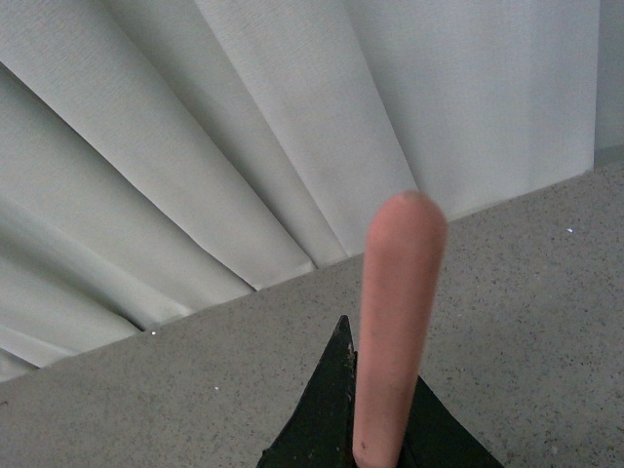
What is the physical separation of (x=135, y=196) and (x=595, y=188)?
1.412 feet

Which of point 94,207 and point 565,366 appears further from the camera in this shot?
point 94,207

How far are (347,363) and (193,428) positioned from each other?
0.39 m

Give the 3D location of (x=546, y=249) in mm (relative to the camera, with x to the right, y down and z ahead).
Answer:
(215, 9, 353)

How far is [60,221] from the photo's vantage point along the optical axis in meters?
0.36

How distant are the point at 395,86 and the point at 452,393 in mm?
258

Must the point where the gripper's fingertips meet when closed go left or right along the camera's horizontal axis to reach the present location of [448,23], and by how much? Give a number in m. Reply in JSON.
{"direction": "right", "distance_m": 0.090}

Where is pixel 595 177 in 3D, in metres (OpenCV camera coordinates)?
(0.274, -0.059, 0.372)

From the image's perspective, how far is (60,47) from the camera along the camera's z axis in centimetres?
23.3

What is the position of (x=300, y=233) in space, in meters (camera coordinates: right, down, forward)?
(-0.013, -0.006, 0.429)

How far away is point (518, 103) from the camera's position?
12.35 inches

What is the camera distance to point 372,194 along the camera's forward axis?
1.208 ft

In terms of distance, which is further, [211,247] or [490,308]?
[211,247]

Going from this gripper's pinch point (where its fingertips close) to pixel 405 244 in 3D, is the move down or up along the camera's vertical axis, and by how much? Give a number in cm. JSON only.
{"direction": "up", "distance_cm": 2.2}

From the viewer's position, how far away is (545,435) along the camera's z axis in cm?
27.6

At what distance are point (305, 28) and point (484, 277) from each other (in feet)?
0.87

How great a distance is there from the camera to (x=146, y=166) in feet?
0.98

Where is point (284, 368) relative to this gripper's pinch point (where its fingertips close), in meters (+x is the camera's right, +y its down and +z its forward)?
(-0.037, 0.111, 0.300)

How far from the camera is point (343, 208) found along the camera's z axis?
1.230 feet

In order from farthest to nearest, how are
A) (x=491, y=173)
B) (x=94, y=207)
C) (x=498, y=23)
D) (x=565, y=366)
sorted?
(x=491, y=173), (x=94, y=207), (x=565, y=366), (x=498, y=23)

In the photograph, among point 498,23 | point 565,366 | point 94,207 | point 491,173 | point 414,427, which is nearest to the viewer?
point 414,427

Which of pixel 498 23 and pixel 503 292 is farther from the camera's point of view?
pixel 503 292

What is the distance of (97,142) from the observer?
27.9 centimetres

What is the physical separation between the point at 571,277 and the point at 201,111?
0.34m

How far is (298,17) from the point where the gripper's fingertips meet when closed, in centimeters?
21.4

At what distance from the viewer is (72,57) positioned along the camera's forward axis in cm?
23.8

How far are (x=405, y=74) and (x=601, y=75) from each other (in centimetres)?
18.0
